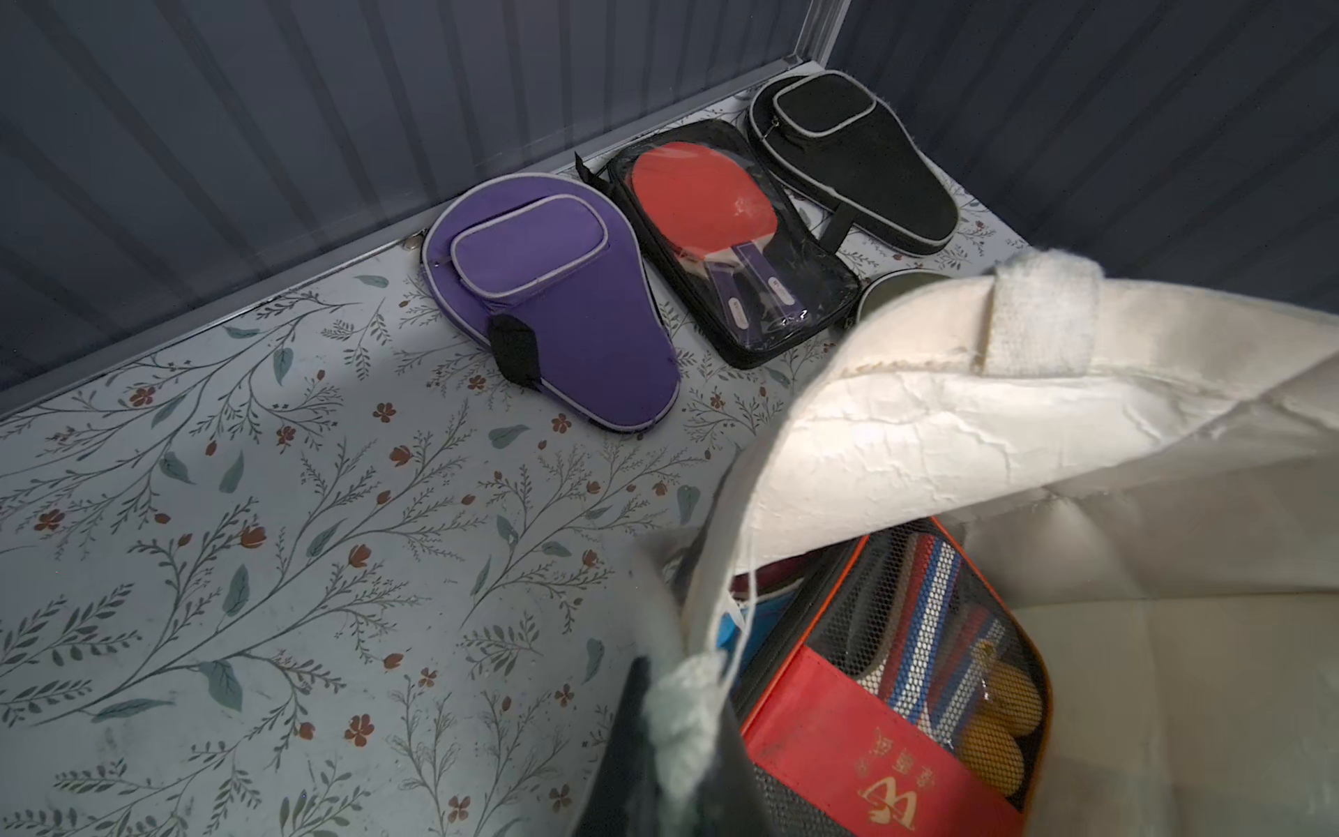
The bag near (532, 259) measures 179 mm across.
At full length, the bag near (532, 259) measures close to 280 mm.
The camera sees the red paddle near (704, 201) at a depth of 489 mm.
